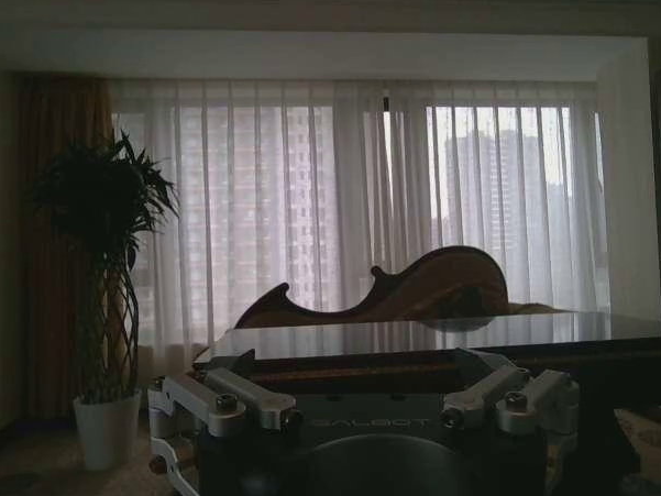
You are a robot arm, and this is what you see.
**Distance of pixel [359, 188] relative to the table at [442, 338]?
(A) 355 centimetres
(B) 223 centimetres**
B

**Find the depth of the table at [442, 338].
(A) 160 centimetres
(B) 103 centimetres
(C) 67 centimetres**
B

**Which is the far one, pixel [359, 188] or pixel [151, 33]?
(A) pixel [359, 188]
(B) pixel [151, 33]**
A

